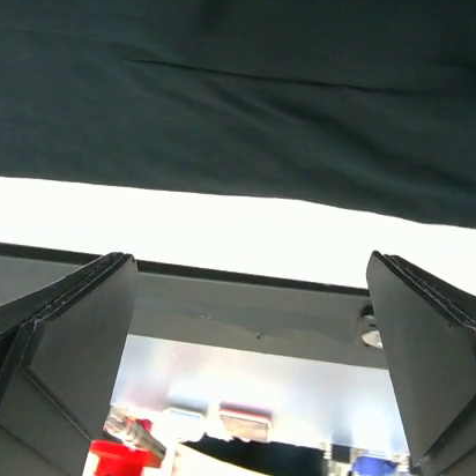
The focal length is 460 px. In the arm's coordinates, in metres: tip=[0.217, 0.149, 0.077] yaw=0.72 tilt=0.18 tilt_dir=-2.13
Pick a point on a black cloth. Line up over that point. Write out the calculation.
Black cloth: pixel (354, 65)
Going straight down, the gripper lands at: (275, 108)
Offset right in the image ≈ 0.028 m
Offset up in the image ≈ 0.025 m
Image right, in the arm's axes = (cos(yaw), sin(yaw)) = (cos(0.72), sin(0.72)) = (0.752, 0.659)
Image up, in the arm's axes = (-sin(yaw), cos(yaw)) = (-0.659, 0.752)
Move = offset right * image right + offset up * image up = 0.028 * (0.752, 0.659) + 0.025 * (-0.659, 0.752) = (0.005, 0.037) m
Target = tip + move = (0.217, 0.149) + (0.005, 0.037) = (0.222, 0.186) m
Distance to move = sqrt(0.005^2 + 0.037^2) = 0.037 m
Already lined up (within 0.02 m)? 0.037 >= 0.02, so no
